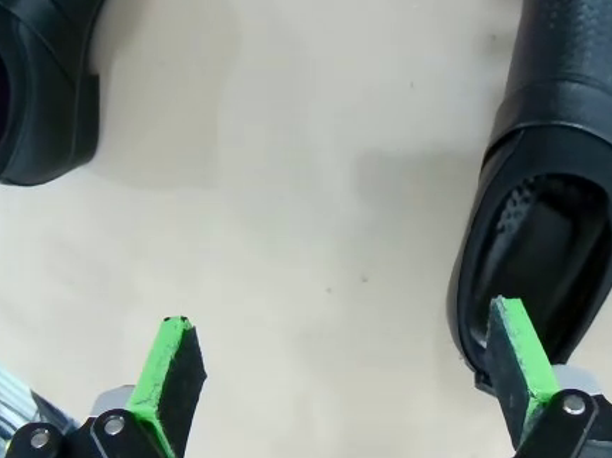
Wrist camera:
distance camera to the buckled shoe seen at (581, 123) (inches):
6.8
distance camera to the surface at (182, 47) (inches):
13.9
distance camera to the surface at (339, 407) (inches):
14.4
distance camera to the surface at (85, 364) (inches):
20.4
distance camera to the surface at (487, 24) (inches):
9.9
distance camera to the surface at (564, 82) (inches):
7.2
